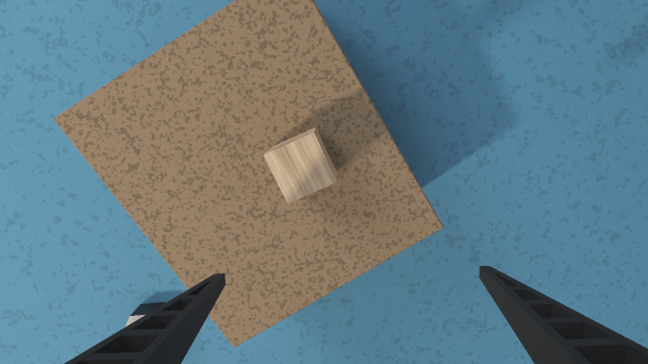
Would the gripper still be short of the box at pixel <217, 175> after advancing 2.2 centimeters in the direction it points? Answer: Yes.
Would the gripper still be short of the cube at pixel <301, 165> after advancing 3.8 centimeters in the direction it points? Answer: No.
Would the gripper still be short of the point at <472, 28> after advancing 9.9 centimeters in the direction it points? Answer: Yes.
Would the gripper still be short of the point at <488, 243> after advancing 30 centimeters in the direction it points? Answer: No.
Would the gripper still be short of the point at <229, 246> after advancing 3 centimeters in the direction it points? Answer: Yes.
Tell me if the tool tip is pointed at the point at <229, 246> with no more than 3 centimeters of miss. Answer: No.
